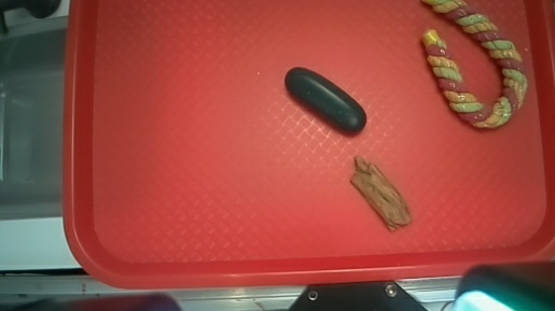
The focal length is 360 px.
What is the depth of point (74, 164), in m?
0.28
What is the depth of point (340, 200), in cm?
28.5
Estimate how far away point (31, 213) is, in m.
0.29
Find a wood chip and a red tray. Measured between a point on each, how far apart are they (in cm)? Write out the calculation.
Wood chip: at (380, 194), depth ≈ 27.7 cm
Red tray: at (163, 241), depth ≈ 28.3 cm
Difference in the image plane ≈ 17.8 cm
Depth difference = 28.3 − 27.7 = 0.6 cm
Distance = √(difference in the image plane² + depth difference²) = √(17.8² + 0.6²) = 17.8 cm
